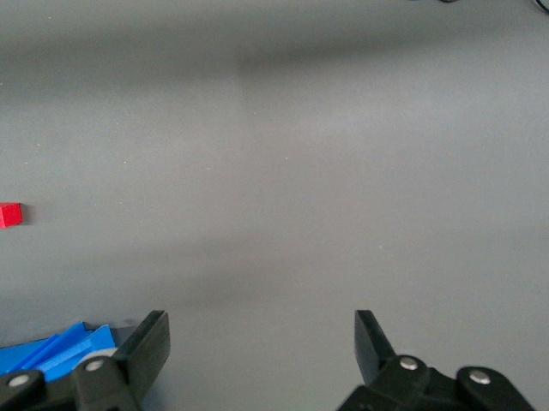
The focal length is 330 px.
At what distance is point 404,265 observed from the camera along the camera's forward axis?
575 millimetres

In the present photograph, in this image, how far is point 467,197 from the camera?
1.806 feet

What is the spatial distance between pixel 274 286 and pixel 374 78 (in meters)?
0.384

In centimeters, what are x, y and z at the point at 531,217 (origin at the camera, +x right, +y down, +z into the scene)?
(42.9, 1.7, 55.4)

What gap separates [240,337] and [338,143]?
38.8 cm

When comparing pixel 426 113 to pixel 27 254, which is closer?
pixel 426 113

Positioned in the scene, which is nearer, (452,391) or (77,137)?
(452,391)

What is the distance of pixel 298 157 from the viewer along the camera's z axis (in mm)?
545

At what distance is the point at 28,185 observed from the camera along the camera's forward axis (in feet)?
1.854

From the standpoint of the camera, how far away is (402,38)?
0.508 m

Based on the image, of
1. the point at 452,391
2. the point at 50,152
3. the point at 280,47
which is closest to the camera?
the point at 452,391

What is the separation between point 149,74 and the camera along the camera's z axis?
20.73 inches

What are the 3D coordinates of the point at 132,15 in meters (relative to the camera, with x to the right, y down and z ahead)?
(-0.224, -0.298, 0.511)

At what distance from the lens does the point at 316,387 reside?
2.039 ft

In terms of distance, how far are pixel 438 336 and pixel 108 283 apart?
0.604m

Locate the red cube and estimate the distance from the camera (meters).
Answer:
(11,215), 0.558 meters

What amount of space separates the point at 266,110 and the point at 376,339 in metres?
0.463

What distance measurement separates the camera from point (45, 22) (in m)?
0.516
